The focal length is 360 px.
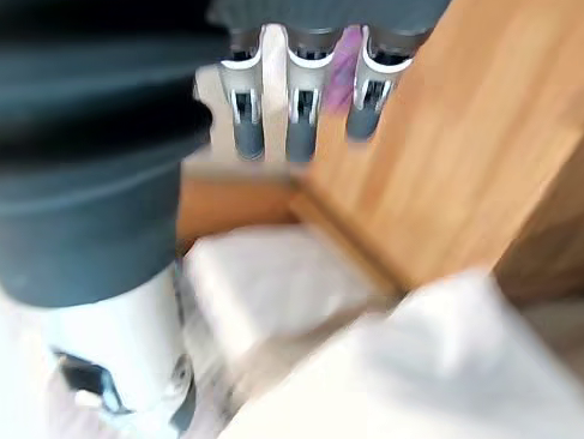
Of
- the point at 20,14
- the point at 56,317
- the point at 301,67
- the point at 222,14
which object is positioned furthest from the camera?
the point at 301,67

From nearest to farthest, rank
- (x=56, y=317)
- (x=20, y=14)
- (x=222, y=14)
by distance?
(x=20, y=14)
(x=222, y=14)
(x=56, y=317)

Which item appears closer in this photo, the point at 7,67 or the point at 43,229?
the point at 7,67

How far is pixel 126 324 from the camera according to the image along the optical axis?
9.5 centimetres

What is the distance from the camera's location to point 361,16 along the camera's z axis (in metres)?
0.071

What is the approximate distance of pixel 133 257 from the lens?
81mm

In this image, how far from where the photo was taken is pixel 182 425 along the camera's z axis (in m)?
0.147

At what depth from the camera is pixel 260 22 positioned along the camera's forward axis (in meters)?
0.068

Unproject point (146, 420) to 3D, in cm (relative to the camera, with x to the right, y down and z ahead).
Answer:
(-5.2, 7.2, 12.5)

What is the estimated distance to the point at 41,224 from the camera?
0.066 m

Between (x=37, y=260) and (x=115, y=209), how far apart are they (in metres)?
0.021

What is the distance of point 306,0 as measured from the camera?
0.216 feet

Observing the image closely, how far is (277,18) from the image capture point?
6.8 cm

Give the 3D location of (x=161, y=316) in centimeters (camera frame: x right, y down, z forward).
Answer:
(-3.7, 2.8, 10.1)

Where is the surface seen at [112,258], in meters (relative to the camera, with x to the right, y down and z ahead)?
(-0.040, 0.009, 0.078)

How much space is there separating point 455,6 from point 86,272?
27.2 cm

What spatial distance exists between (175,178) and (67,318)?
0.046 metres

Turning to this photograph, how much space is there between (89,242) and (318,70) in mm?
98

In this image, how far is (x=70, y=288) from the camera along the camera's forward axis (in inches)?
3.18

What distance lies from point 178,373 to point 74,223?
2.96 inches

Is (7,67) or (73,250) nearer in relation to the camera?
(7,67)

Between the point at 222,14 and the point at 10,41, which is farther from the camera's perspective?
the point at 222,14
